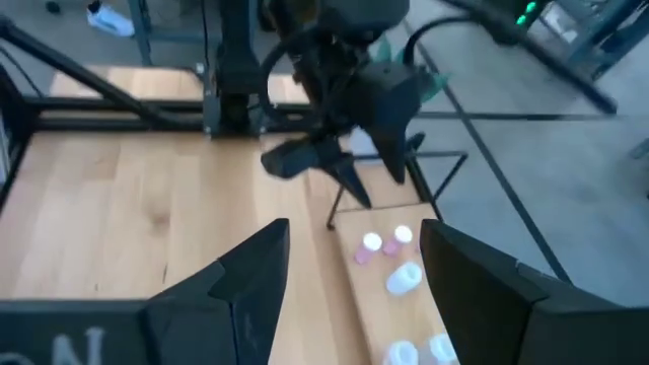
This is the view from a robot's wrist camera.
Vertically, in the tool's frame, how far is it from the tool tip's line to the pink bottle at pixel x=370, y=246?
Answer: 204 mm down
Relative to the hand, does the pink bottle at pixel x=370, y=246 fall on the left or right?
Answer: Right
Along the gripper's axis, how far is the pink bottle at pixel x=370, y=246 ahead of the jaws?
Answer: 316 mm
